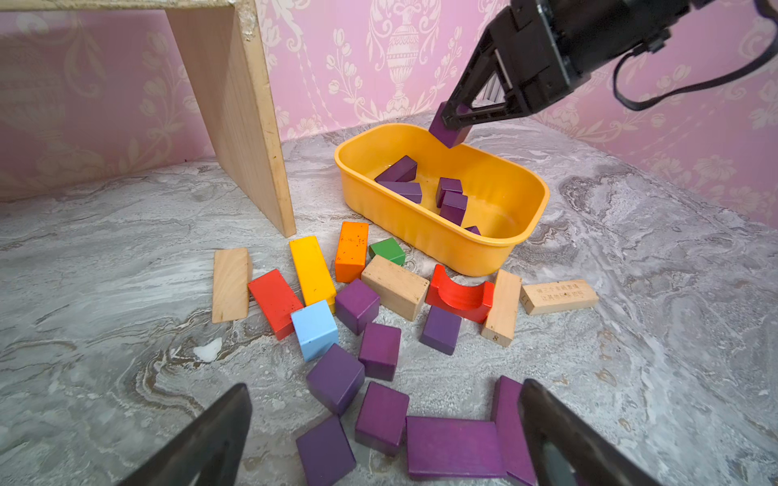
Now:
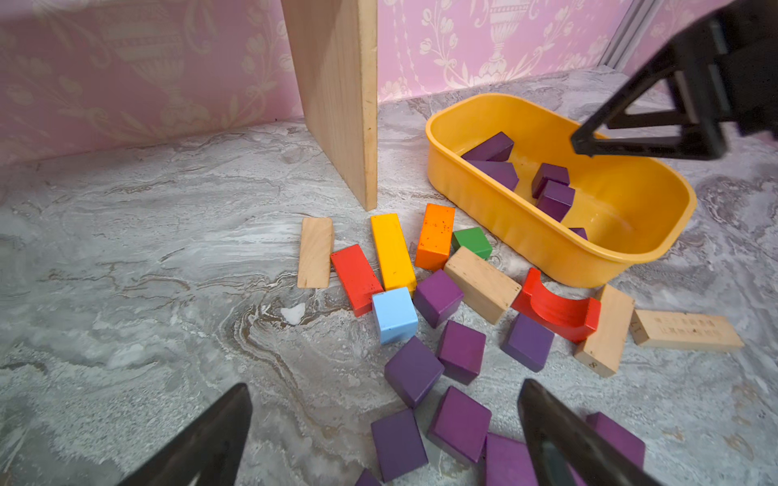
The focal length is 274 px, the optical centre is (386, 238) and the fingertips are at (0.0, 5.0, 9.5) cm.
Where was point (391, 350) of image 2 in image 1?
[316, 365]
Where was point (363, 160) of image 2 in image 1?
[274, 188]
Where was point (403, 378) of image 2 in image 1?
[324, 386]
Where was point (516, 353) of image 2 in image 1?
[432, 342]
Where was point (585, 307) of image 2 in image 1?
[482, 289]
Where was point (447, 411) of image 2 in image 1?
[368, 405]
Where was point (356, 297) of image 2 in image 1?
[276, 319]
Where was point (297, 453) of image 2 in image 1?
out of view
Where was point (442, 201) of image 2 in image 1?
[359, 219]
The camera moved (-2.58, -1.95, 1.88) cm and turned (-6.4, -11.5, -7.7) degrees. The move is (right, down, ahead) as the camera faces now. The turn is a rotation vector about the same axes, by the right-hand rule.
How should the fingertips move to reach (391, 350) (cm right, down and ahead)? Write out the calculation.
In image 1: (316, 365)
Lens distortion: small
Without the rotation = (316, 365) rotated by (6.4, 11.5, 7.7) degrees = (361, 320)
Shift in x = 361 - 391 = -30 px
Pixels from centre = 361 - 386 = -25 px
Depth = (focal length · move right - pixels from centre · move ahead) / shift = (274 · (-2.58) - (-25) · 1.88) / (-30) = (-706.92 - (-47)) / (-30) = -659.92 / (-30) = 22.0 cm
Right of the camera ≈ 0.4 cm
Down from the camera ≈ 8.5 cm
Offset = (right, down, depth) - fingertips = (0.4, 8.5, 22.0) - (0.0, 5.0, 9.5) = (0.4, 3.5, 12.5) cm
Between the fingers? no
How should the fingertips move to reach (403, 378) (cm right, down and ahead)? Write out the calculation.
In image 1: (324, 386)
Lens distortion: small
Without the rotation = (324, 386) rotated by (6.4, 11.5, 7.7) degrees = (366, 340)
Shift in y = 340 - 378 = -38 px
Pixels from centre = 340 - 238 = 102 px
Depth = (focal length · move down - pixels from centre · move ahead) / shift = (274 · (-1.95) - 102 · 1.88) / (-38) = (-534.3 - 191.76) / (-38) = -726.06 / (-38) = 19.1 cm
Right of the camera ≈ 1.2 cm
Down from the camera ≈ 9.2 cm
Offset = (right, down, depth) - fingertips = (1.2, 9.2, 19.1) - (0.0, 5.0, 9.5) = (1.2, 4.2, 9.6) cm
Between the fingers? no
